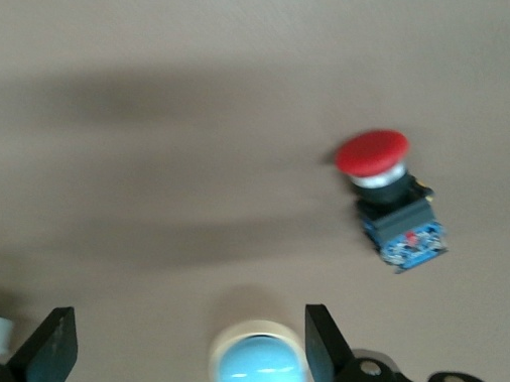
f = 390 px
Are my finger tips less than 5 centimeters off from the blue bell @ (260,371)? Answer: No
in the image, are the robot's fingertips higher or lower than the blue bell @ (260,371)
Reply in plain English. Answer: The robot's fingertips are higher in the image.
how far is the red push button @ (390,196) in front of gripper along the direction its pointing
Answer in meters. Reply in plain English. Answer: The fingertips would come level with the red push button @ (390,196) after a forward move of 0.050 meters.
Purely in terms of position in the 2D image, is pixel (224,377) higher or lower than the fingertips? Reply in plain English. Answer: In the 2D image, pixel (224,377) appears lower than the fingertips.
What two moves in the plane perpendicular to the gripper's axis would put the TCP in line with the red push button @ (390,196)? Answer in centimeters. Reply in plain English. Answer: The sideways and vertical offset from the gripper's axis to the red push button @ (390,196) is 10.5 centimeters to the right and 4.1 centimeters up.
